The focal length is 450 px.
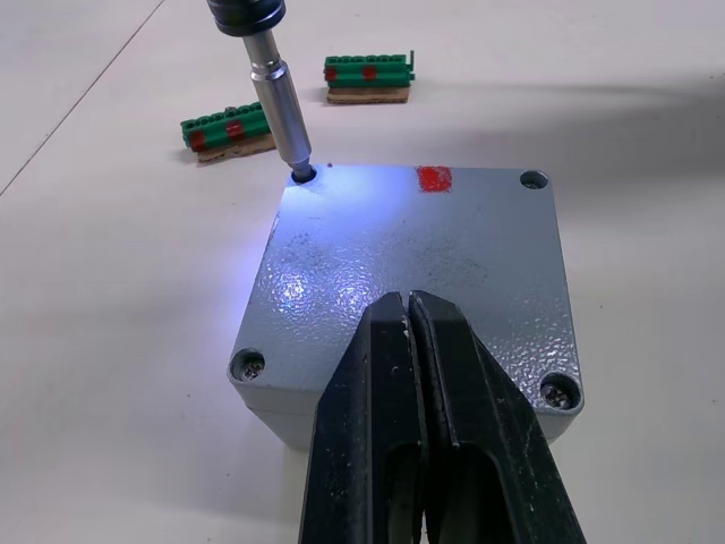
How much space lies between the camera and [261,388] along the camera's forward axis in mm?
100

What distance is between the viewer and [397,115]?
24.0 cm

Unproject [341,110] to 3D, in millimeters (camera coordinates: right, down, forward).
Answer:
(-12, -88, 245)

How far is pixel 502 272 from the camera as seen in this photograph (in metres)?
0.112

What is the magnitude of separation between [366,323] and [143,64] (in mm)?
292

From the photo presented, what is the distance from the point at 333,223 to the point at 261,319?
0.034m

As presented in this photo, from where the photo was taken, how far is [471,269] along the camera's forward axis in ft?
0.364

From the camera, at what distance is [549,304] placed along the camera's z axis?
10.8cm

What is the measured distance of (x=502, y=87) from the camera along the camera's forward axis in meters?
0.246

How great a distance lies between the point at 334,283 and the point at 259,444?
0.066 metres

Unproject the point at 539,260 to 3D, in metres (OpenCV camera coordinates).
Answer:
(0.045, -0.003, 0.114)

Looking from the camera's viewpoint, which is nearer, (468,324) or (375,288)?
(468,324)

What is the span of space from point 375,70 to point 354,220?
0.146m

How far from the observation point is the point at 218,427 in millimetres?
149

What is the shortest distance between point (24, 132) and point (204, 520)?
250 mm

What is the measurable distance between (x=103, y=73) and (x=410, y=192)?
0.877ft

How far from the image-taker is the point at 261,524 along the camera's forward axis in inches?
5.16

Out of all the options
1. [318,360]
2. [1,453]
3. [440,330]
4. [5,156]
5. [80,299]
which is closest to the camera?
[440,330]

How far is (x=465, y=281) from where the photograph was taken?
0.360 ft

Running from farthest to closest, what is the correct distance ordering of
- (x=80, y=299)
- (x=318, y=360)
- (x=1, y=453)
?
(x=80, y=299) > (x=1, y=453) > (x=318, y=360)

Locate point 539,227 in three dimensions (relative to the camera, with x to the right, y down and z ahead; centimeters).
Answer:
(4.6, -1.1, 11.7)

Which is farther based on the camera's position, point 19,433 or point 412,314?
point 19,433

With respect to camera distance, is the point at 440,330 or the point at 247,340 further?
the point at 247,340
